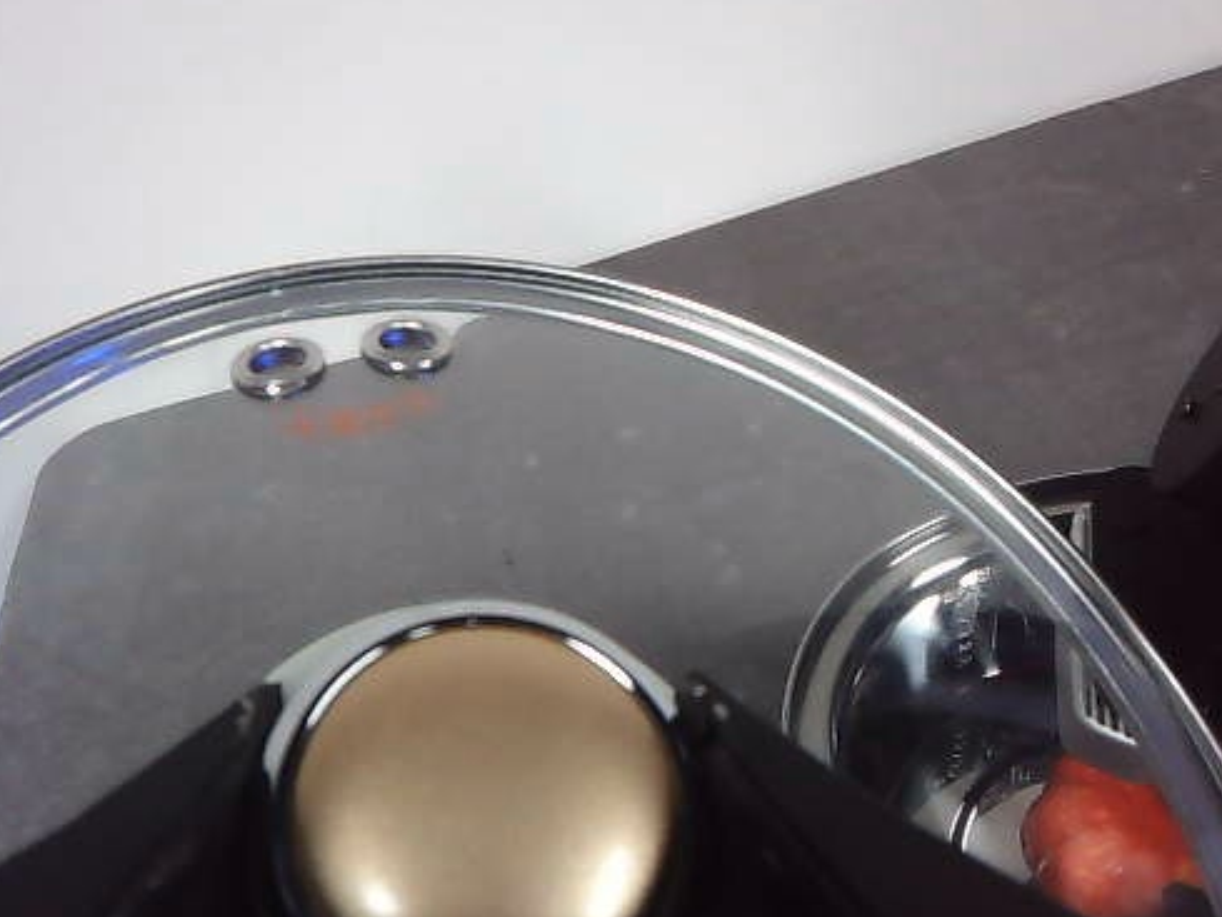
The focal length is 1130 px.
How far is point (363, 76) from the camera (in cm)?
77.8
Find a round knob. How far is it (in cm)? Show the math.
Pixel: (481, 833)
Edge pixels: (288, 827), (678, 827)
Apparent span = 678 - 288 = 390 px
Real span ~ 3.6 cm
Distance from the camera = focal length * real span / apparent span = 1130 * 3.6 / 390 = 10.4 cm
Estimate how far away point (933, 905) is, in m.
0.081
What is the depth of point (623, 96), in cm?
81.3
